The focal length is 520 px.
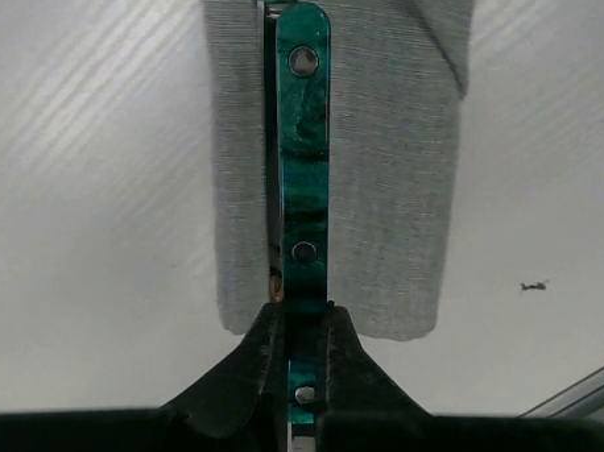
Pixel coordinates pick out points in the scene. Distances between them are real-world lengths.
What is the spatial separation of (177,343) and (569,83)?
7.51 inches

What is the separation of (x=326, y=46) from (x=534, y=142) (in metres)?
0.12

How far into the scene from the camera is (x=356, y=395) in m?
0.08

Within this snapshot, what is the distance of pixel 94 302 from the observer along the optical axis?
0.22m

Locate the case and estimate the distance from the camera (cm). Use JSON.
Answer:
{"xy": [389, 197], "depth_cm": 19.0}

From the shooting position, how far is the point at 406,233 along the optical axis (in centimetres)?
20.2

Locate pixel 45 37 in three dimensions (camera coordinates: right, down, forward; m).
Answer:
(-0.082, -0.060, 0.173)

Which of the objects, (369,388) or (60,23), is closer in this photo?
(369,388)

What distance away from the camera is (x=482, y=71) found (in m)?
0.18

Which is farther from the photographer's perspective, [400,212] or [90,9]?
[400,212]

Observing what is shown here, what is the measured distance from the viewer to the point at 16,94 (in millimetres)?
180

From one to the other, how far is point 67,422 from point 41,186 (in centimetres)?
18.3

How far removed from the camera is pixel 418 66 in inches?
6.46

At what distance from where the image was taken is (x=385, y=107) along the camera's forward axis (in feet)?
0.56

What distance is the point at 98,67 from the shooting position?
0.18 meters

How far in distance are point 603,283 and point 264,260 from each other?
0.511ft

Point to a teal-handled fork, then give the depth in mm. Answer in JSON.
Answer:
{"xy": [303, 131], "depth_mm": 119}

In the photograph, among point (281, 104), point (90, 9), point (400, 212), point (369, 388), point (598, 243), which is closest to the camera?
point (369, 388)

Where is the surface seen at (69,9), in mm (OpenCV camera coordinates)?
(-73, -68, 169)
